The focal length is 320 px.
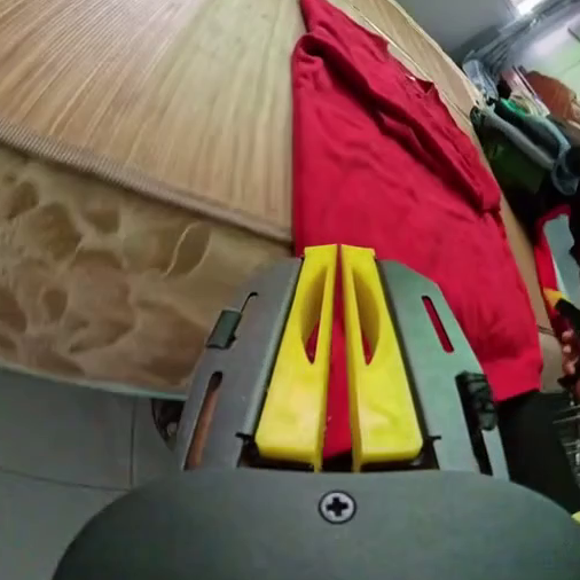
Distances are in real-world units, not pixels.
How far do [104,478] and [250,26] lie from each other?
2.777ft

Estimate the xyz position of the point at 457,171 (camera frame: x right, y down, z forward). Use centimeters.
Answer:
(32.8, -23.1, 55.2)

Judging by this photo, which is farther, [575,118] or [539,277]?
[575,118]

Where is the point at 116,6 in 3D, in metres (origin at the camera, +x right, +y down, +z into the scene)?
(-0.193, -0.279, 0.226)

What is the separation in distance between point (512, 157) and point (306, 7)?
3.003ft

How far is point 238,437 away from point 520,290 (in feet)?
2.634

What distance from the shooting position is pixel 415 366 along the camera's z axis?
7.7cm

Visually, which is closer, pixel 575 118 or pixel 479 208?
pixel 479 208

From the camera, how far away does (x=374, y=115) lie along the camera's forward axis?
1.466 feet

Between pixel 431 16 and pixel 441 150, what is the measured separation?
7.898ft

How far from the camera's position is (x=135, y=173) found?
0.676 feet

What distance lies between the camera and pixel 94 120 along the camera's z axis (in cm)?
19.4

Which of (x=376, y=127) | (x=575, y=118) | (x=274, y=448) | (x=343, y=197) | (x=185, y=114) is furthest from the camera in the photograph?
(x=575, y=118)

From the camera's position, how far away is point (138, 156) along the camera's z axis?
211 mm

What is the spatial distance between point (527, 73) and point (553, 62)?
0.829 ft

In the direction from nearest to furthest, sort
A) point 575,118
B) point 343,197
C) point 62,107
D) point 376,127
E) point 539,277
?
point 62,107 → point 343,197 → point 376,127 → point 539,277 → point 575,118

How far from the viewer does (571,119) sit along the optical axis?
1.441 meters

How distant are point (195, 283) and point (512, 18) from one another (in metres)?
3.231

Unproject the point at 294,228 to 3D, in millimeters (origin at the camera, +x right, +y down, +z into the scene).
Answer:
(3, -52, 274)

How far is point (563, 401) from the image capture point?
3.254 feet

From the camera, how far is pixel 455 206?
0.543 meters

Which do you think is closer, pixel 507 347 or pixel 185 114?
pixel 185 114

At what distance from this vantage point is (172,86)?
247 mm
